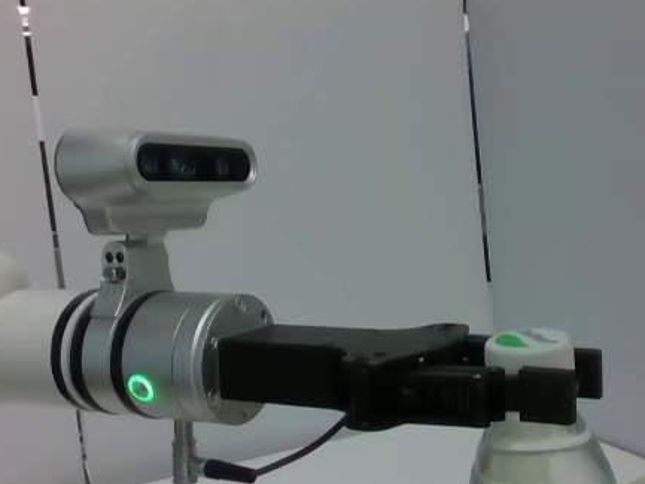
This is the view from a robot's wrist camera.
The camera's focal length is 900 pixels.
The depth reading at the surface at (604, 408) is 76 centimetres.
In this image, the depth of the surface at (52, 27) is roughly 79 centimetres.
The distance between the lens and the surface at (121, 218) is 41 centimetres.
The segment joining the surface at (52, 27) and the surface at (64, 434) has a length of 35 centimetres.
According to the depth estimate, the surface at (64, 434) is 81 centimetres from the camera.
